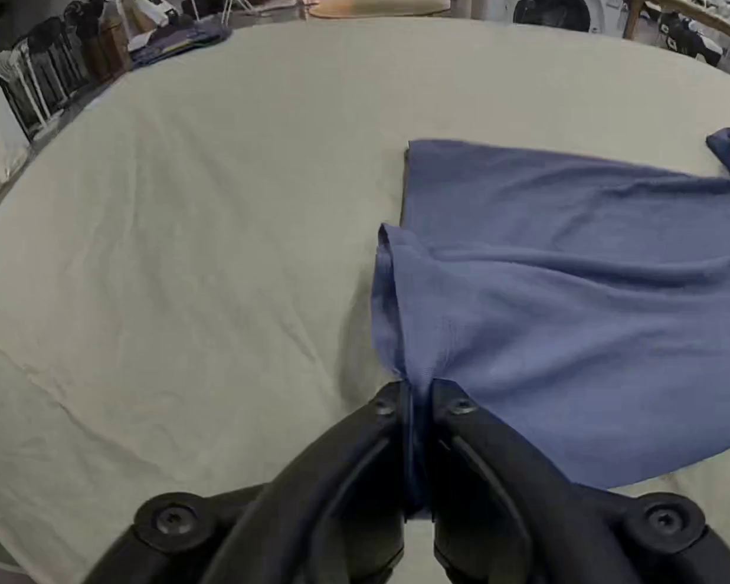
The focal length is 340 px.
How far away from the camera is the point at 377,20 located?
2.121 feet

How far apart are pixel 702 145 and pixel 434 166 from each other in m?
0.470

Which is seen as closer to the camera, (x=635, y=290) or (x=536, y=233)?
(x=635, y=290)

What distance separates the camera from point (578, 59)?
468 millimetres

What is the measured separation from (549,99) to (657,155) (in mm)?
178

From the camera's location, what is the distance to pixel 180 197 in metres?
0.318

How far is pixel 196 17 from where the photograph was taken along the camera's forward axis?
327.0 cm

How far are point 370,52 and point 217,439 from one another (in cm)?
61.7

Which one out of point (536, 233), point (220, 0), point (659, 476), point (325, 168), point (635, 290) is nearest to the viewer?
point (659, 476)

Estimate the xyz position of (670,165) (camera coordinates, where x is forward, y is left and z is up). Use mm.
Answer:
(287, -391, 149)

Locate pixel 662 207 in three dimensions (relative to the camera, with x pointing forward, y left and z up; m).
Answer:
(0.238, -0.295, 0.074)

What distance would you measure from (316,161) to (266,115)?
137mm

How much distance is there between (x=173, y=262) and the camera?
275mm

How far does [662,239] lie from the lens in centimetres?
21.8

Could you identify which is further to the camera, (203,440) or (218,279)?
(218,279)

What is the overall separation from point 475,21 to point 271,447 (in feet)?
3.088

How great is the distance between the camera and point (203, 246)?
28.1cm

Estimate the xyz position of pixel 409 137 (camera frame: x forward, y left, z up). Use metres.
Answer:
(0.341, -0.047, 0.170)

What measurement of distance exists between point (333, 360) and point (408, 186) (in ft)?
0.536

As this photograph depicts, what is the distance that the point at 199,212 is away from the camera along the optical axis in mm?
303

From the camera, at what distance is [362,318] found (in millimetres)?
237

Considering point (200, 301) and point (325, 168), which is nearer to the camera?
point (200, 301)

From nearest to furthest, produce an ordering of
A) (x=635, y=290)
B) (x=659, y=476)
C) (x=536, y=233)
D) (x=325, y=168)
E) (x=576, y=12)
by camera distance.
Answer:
(x=659, y=476)
(x=635, y=290)
(x=536, y=233)
(x=325, y=168)
(x=576, y=12)
